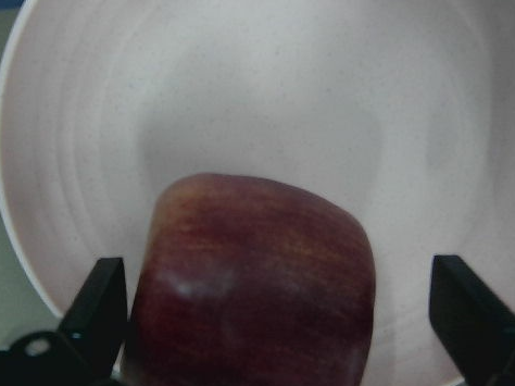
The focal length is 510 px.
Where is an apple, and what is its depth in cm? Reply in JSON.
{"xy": [251, 316], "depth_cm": 11.6}
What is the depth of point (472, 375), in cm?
11.7
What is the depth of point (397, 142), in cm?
17.9
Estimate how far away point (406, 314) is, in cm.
19.5
